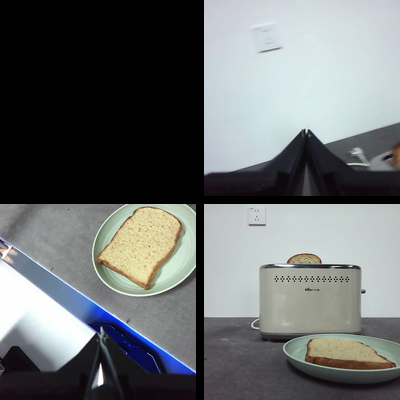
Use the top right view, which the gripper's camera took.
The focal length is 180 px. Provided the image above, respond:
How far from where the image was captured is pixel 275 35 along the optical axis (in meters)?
0.793

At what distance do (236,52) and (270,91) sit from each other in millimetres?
211

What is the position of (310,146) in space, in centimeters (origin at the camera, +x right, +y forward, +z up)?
(0.5, 10.3, -2.7)

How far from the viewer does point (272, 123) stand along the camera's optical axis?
0.813m

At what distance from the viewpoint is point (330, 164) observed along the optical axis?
0.085 meters

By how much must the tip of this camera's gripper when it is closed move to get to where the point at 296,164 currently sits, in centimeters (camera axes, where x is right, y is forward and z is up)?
(-0.5, -4.6, -0.4)

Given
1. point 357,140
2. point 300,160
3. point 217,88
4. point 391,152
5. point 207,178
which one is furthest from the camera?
point 357,140

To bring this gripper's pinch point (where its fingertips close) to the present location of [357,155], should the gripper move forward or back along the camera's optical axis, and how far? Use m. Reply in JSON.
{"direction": "forward", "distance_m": 0.605}

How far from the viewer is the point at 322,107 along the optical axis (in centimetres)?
84.2

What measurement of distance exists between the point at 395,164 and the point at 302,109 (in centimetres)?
46.7

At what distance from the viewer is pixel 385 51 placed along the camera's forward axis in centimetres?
85.0

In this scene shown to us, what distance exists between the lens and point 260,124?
80.4cm

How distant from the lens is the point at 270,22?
2.545ft

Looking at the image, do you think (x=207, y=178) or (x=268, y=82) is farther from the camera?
(x=268, y=82)

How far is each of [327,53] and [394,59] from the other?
321 mm

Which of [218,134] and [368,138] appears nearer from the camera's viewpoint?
[218,134]

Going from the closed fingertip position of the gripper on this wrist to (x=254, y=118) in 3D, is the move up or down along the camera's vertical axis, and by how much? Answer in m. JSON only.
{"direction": "down", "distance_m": 0.060}

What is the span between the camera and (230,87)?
0.780 m

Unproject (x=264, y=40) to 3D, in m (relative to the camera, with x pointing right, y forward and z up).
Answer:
(-0.159, 0.789, 0.242)

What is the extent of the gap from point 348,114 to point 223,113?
0.553 metres

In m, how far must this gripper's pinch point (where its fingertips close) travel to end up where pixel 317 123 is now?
0.726

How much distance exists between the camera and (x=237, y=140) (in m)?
0.798

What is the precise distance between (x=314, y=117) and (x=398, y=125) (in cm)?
42.3

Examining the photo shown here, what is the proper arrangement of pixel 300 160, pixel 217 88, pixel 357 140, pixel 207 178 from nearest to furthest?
1. pixel 207 178
2. pixel 300 160
3. pixel 217 88
4. pixel 357 140

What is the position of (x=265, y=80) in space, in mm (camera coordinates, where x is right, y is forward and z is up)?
(-154, 794, 74)

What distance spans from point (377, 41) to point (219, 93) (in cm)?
72.4

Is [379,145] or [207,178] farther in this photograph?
[379,145]
